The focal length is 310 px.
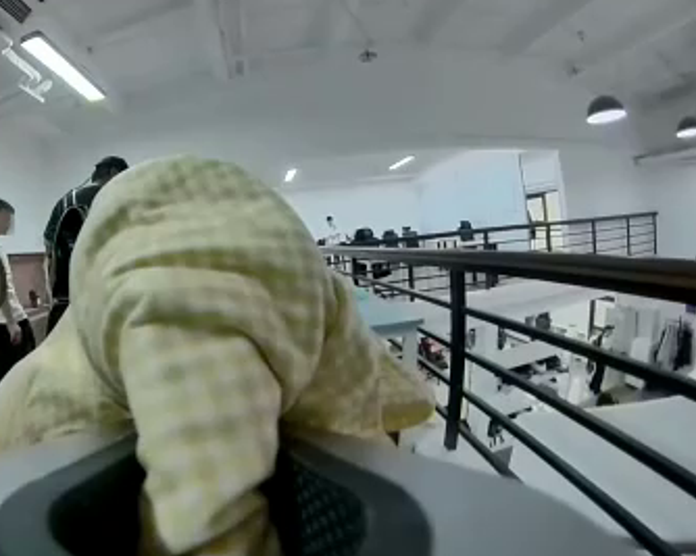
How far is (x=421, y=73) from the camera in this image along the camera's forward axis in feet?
12.899

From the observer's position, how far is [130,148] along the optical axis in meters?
3.046

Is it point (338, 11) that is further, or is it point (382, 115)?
point (382, 115)

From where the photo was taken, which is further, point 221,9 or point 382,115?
point 382,115

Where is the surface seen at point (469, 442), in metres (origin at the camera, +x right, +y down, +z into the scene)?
(0.526, 0.646, 1.271)

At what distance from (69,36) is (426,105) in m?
4.166

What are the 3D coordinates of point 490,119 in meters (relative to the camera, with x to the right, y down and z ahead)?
(2.130, -2.141, 4.391)

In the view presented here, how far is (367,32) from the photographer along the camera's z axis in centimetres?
332.3

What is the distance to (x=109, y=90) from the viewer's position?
8.363 feet

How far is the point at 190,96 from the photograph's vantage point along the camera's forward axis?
3.155 metres

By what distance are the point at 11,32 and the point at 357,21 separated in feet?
10.493

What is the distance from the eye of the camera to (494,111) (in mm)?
4366

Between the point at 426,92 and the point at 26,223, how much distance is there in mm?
5366

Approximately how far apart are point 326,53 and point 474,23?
1882mm

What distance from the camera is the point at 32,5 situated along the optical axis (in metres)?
1.049

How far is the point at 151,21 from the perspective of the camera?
1947 mm

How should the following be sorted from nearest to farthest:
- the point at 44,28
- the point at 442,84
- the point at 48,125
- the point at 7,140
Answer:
the point at 44,28, the point at 7,140, the point at 48,125, the point at 442,84
